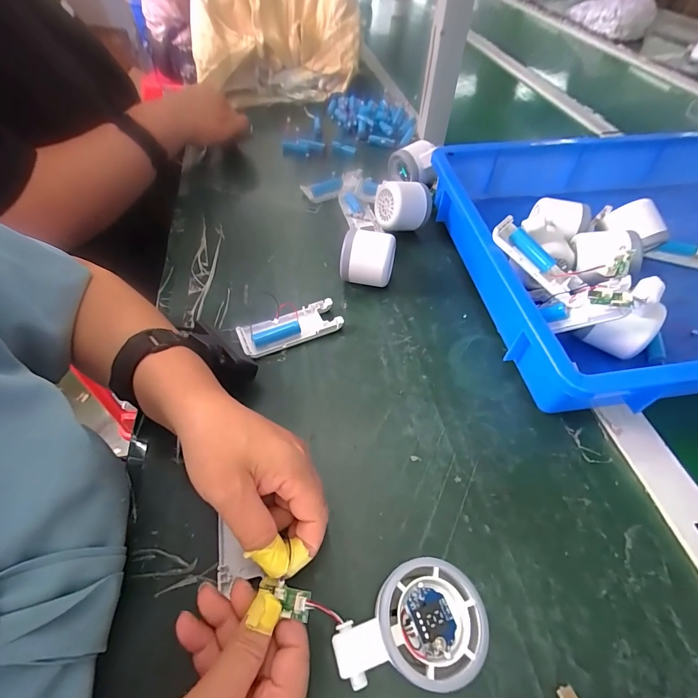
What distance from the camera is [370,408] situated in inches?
12.98

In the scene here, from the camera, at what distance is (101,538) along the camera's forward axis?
227 millimetres

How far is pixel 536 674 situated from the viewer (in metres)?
0.222

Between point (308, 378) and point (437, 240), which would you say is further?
point (437, 240)

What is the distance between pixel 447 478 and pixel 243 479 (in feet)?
0.546

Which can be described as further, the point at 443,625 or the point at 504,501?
the point at 504,501

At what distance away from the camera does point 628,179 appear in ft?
1.690

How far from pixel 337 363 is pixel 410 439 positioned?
0.102 metres

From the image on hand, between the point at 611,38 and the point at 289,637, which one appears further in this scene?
the point at 611,38

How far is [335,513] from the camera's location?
0.907 ft

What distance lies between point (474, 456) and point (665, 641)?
15.6 cm

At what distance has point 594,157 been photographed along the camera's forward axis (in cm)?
48.9

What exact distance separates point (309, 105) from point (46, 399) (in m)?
0.726

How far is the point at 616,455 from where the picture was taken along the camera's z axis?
30.3 centimetres

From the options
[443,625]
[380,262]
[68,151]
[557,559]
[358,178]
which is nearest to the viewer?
[443,625]

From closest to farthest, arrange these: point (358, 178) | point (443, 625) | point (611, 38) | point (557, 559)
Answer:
point (443, 625), point (557, 559), point (358, 178), point (611, 38)

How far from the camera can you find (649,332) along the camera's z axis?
311mm

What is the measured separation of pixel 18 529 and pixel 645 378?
40.1 cm

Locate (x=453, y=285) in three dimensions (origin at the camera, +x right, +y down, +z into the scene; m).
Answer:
(0.121, -0.073, 0.416)

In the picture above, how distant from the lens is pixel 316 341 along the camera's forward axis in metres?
0.376

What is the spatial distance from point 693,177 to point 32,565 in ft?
2.723

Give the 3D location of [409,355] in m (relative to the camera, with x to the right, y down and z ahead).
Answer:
(0.062, 0.007, 0.366)

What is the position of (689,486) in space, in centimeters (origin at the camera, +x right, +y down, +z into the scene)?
(27.0, 10.9, 28.5)
